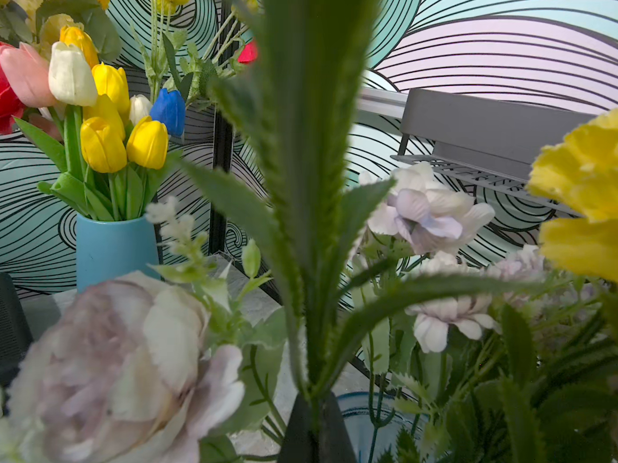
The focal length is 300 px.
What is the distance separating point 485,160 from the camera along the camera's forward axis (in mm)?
240

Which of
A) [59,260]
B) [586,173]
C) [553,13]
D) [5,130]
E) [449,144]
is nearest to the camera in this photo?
[586,173]

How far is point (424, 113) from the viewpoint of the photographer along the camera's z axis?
263mm

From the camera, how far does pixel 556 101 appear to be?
0.325m

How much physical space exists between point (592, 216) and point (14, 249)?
2.285 ft

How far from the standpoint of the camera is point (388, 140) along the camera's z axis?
45.9cm

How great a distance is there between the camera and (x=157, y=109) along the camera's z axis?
29.9cm

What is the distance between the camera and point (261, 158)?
0.072 meters

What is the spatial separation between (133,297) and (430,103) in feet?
0.860

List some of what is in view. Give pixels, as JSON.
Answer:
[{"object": "green stem", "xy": [305, 252]}]

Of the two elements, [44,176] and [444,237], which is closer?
[444,237]

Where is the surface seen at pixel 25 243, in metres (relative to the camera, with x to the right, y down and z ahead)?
(-0.473, 0.019, 0.499)

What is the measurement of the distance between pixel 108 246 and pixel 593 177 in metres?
0.375

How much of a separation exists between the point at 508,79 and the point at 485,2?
89mm

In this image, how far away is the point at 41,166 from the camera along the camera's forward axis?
0.480 meters

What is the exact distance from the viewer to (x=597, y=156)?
0.259 ft

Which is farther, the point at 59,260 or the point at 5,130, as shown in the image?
the point at 59,260

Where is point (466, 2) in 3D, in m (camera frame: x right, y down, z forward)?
(0.190, -0.257, 0.365)
